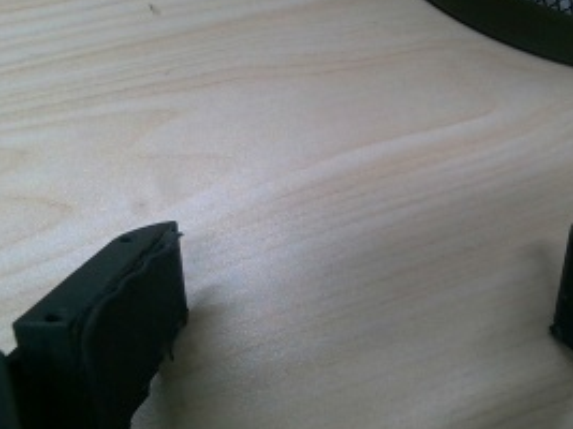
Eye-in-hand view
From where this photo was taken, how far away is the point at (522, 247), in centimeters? Approx. 11 cm
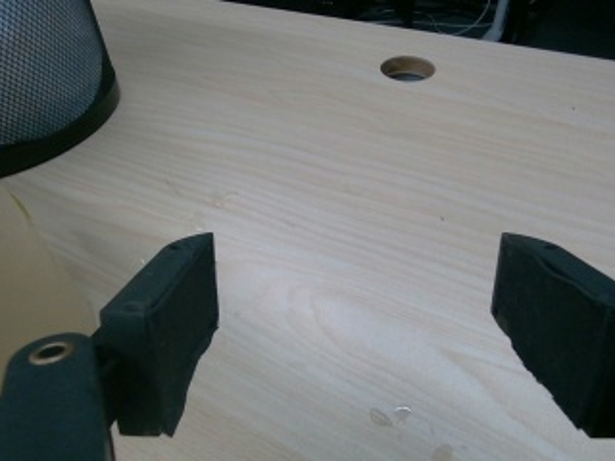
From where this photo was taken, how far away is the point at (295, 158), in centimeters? Approx. 30 cm
